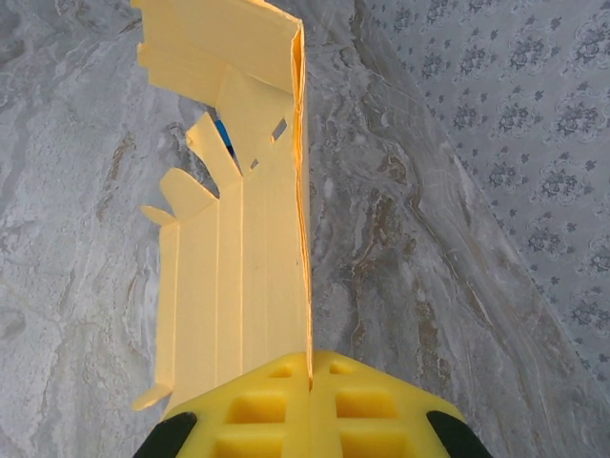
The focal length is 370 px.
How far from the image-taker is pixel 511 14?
20.25 inches

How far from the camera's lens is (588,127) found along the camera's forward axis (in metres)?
0.462

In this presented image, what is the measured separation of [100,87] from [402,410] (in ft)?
1.784

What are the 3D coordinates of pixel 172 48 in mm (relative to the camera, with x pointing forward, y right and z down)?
(163, -59, -80)

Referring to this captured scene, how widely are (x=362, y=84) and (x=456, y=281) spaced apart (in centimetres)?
35.7

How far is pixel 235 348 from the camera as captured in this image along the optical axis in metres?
0.185

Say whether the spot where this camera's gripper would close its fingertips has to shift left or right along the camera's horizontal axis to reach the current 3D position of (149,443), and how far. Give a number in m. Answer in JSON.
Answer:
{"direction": "left", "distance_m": 0.025}

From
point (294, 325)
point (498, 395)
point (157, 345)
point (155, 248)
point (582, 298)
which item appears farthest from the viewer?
point (582, 298)

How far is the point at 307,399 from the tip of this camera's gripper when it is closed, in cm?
2.6

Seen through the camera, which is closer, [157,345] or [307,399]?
[307,399]

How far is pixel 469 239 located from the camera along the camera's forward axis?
0.550m

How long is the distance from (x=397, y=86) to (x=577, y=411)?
554mm

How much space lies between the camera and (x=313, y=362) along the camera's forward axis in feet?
0.272

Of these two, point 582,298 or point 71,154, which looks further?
point 582,298

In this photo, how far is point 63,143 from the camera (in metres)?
0.429

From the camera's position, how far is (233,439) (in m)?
0.059

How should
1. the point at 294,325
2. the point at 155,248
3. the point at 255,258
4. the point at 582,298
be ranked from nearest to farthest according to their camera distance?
the point at 294,325 → the point at 255,258 → the point at 155,248 → the point at 582,298

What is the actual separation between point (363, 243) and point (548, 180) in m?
0.281

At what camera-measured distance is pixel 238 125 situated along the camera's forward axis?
6.94 inches

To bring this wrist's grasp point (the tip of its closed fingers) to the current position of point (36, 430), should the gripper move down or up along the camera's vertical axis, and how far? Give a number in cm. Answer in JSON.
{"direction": "down", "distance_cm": 13.5}

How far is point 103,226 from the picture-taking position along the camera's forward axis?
40.3 cm

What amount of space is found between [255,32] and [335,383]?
95mm

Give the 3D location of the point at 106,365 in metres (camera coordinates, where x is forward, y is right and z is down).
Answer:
(0.348, -0.189, 0.129)

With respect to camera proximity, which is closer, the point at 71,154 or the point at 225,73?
the point at 225,73

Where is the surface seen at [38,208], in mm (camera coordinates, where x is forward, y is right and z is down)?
(391, -284, -22)

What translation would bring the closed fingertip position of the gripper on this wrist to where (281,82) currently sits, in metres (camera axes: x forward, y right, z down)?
(0.031, -0.009, -0.084)

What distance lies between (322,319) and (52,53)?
48.2 centimetres
